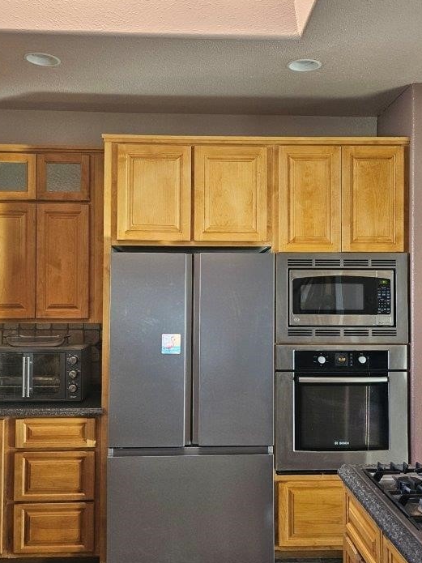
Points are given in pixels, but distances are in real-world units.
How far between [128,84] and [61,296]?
129 centimetres

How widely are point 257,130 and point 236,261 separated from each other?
1149 millimetres

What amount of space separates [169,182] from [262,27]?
37.7 inches

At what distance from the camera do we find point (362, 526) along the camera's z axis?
183cm

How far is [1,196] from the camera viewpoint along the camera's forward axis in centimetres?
338

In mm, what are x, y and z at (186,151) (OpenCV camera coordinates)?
(-135, -720, 3146)

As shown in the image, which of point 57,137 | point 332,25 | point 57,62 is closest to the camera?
point 332,25

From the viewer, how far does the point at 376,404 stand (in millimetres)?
3124

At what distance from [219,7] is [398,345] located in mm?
1951

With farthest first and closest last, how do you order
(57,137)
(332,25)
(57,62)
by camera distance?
1. (57,137)
2. (57,62)
3. (332,25)

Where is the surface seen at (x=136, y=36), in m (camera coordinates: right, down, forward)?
(-0.33, -1.10, 2.53)

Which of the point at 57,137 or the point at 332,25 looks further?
the point at 57,137

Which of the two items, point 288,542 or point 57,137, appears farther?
point 57,137

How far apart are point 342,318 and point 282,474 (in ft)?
3.01

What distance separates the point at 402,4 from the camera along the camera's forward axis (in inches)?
88.0

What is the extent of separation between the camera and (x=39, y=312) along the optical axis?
3.38 metres

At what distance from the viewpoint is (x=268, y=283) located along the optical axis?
120 inches

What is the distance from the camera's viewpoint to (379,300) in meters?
3.13

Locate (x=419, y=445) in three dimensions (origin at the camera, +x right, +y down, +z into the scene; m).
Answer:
(1.14, 0.89, 3.09)

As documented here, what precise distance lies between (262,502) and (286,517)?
0.68 ft

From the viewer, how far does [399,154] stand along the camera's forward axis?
10.4 feet

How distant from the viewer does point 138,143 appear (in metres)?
3.13

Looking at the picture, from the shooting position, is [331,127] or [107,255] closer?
[107,255]
